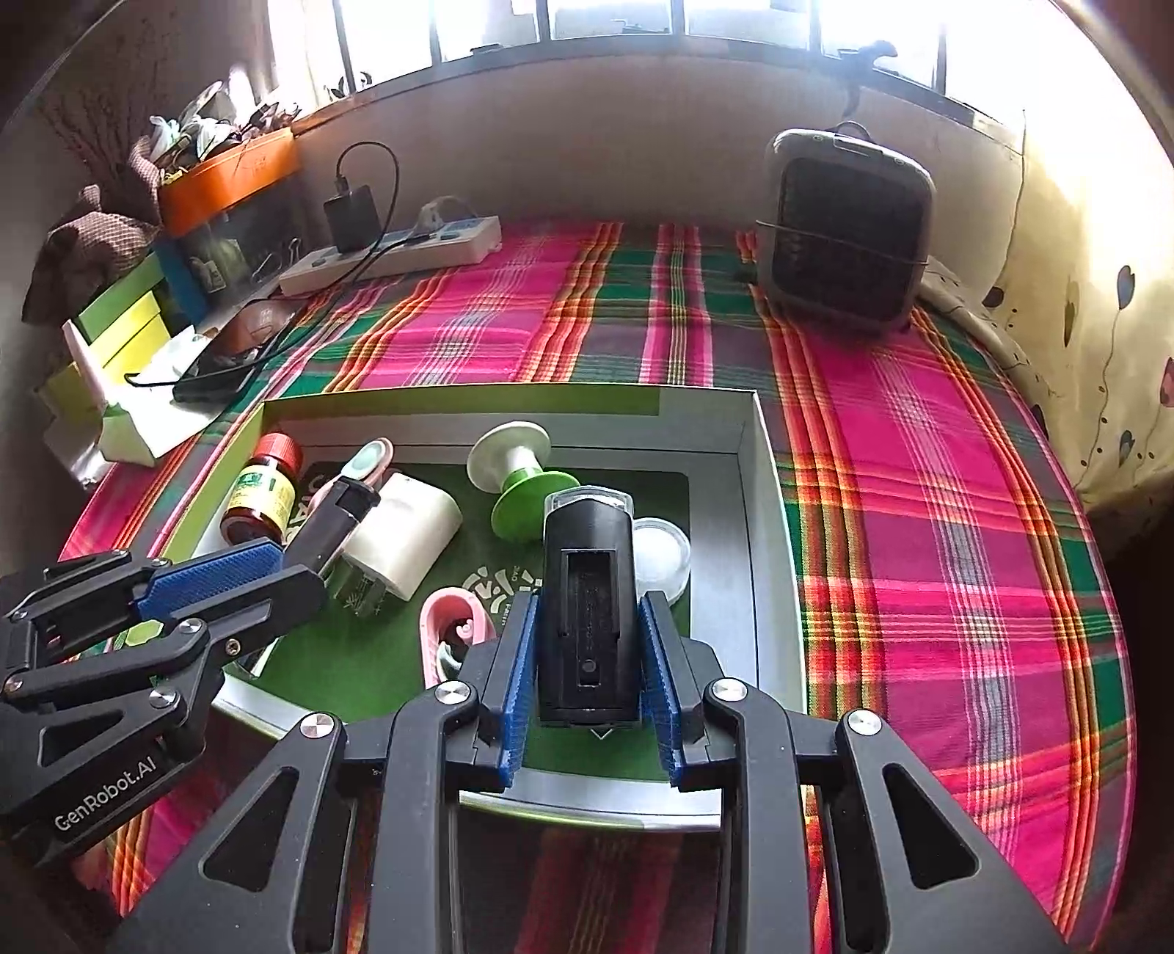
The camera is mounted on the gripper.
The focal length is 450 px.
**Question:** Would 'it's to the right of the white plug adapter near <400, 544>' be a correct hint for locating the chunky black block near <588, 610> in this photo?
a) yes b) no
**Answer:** a) yes

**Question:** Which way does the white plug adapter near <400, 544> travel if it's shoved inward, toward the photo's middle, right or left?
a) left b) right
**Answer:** b) right

